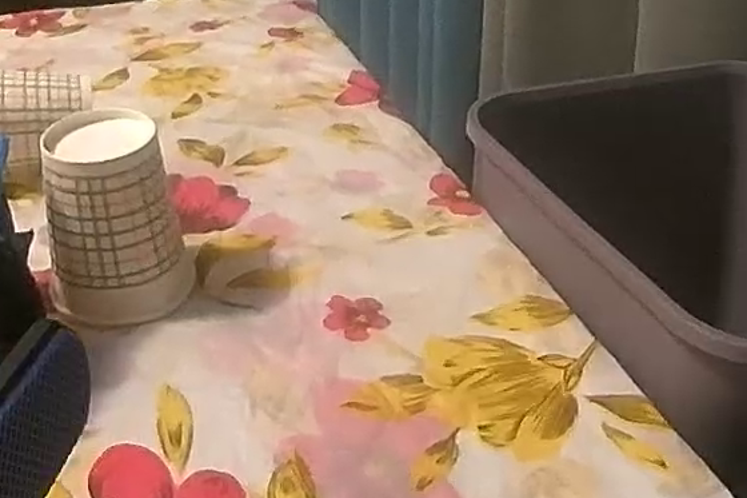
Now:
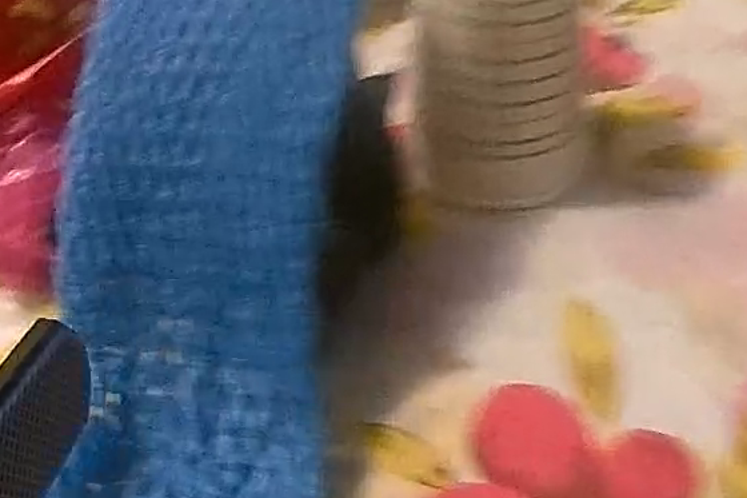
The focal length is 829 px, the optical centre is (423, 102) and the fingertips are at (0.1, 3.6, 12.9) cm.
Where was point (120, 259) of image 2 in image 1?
out of view
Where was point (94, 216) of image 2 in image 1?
out of view
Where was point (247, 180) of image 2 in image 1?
out of view
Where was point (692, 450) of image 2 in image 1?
[243, 482]
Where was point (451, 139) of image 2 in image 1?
[73, 276]
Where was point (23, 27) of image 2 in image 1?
out of view
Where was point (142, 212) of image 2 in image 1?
out of view
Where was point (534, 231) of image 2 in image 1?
[143, 339]
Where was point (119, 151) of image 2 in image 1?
out of view
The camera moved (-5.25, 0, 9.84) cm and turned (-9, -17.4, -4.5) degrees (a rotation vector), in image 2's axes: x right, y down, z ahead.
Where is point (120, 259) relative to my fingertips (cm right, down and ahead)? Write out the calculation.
In image 1: out of view, so can't triangulate
Depth by eye ≈ 19.1 cm
Right of the camera ≈ -7.4 cm
Down from the camera ≈ 3.9 cm
From the fingertips = (right, down, depth) - fingertips = (-7.4, 3.9, 19.1) - (0.1, 3.6, 12.9) = (-7.5, 0.3, 6.2) cm
Between the fingers? no
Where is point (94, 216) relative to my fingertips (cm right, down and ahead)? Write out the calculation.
In image 1: out of view, so can't triangulate
Depth by eye ≈ 19.2 cm
Right of the camera ≈ -8.1 cm
Down from the camera ≈ 2.8 cm
From the fingertips = (right, down, depth) - fingertips = (-8.1, 2.8, 19.2) - (0.1, 3.6, 12.9) = (-8.2, -0.8, 6.3) cm
Between the fingers? no
